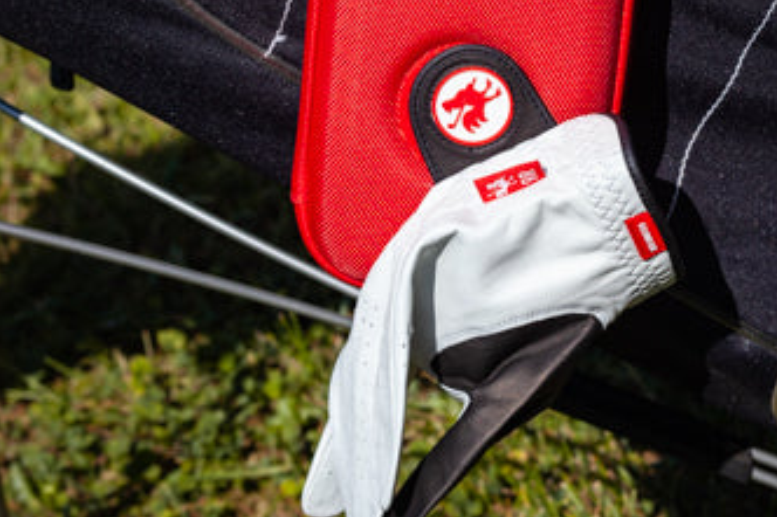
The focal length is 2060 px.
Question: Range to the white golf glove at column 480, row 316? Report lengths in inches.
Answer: 28.7in.

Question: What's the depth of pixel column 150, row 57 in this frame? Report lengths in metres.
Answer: 0.787m.

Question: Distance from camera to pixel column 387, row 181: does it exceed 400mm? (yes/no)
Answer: Yes.

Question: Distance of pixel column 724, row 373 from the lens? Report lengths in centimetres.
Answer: 83.9cm.

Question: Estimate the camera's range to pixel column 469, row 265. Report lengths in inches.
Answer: 28.2in.

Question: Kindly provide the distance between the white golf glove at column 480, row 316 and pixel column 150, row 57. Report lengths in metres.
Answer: 0.167m.

